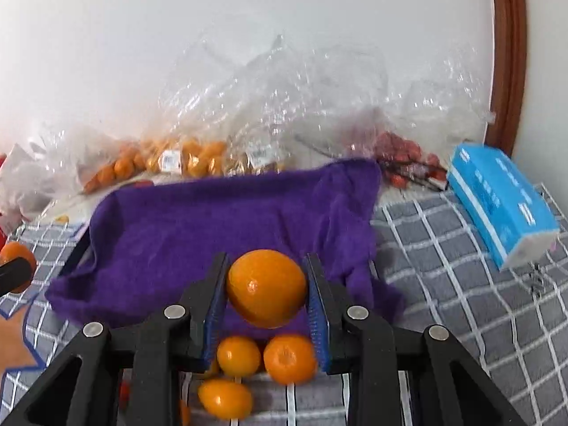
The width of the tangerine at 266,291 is 3.2 cm.
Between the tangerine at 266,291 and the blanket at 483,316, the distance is 21.5 cm.
